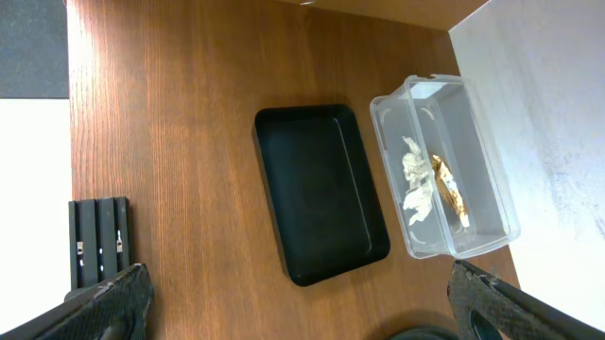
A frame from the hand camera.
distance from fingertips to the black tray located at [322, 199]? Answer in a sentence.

The distance from the fingertips to the black tray located at [322, 199] is 0.421 m.

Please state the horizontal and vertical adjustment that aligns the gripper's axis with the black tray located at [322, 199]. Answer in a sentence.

It's 0.032 m right and 0.198 m down in the gripper's frame.

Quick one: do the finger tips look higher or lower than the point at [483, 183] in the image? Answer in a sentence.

The finger tips are lower in the image.

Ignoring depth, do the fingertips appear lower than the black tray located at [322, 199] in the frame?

Yes.

